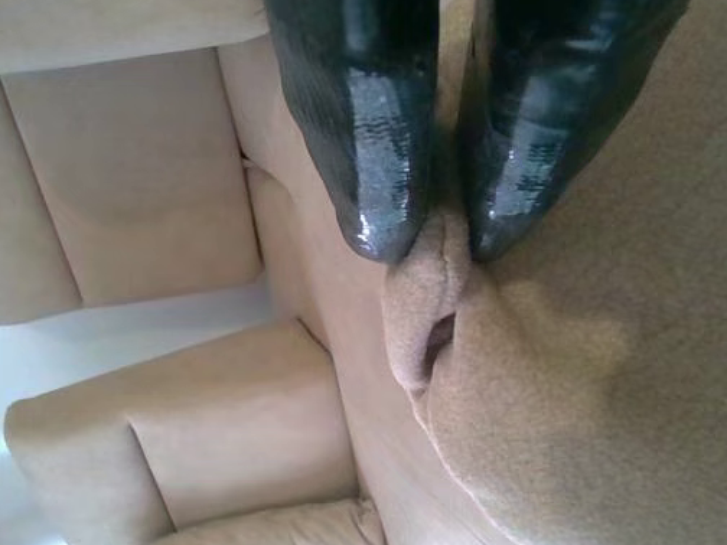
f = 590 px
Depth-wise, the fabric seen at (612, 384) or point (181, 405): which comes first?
the fabric seen at (612, 384)
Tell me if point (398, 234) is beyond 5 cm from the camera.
yep
